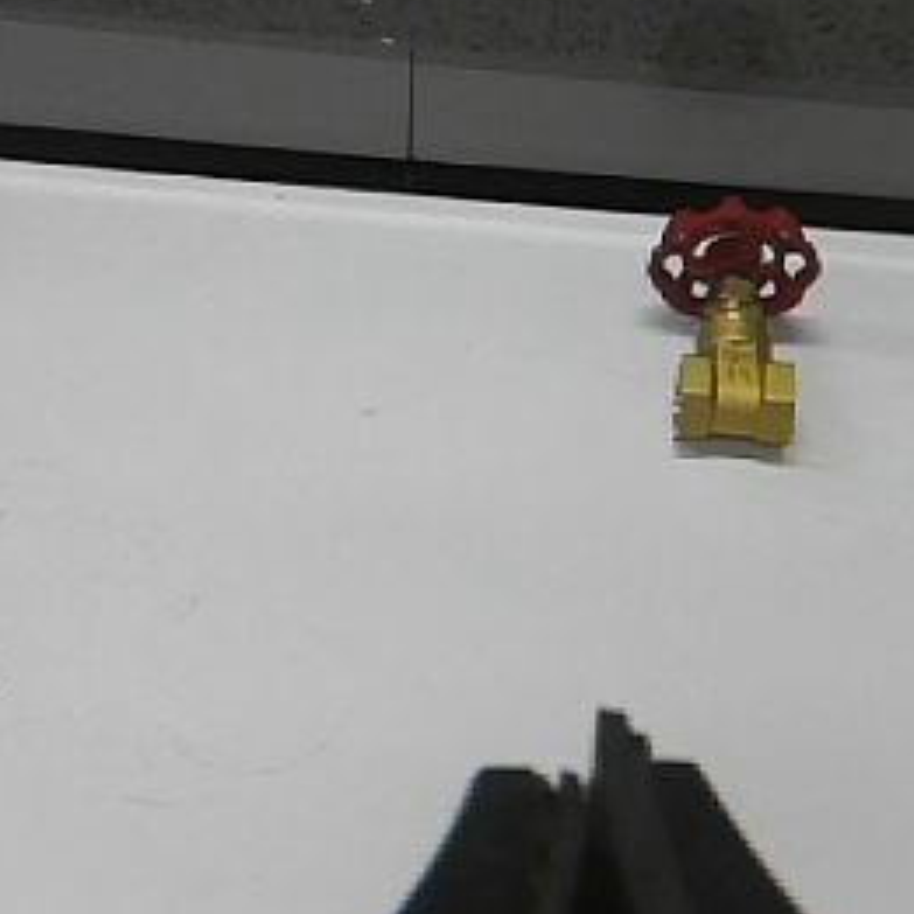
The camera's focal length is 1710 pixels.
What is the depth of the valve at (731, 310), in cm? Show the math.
Real size ≈ 7.3 cm
Endpoints: (722, 435), (740, 201)
Size in pixels = √((740 - 722)² + (435 - 201)²) = 235 px
Distance = focal length × real size / size in pixels = 1710 × 7.3 / 235 = 53.1 cm
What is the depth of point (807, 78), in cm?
55.9
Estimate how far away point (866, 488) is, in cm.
49.8
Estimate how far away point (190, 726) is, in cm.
41.5
